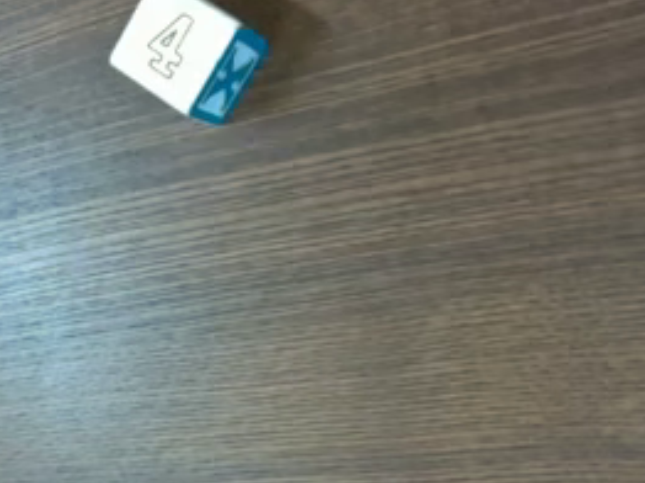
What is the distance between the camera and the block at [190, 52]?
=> 22.7 centimetres.
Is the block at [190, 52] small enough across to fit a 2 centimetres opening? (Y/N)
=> N.
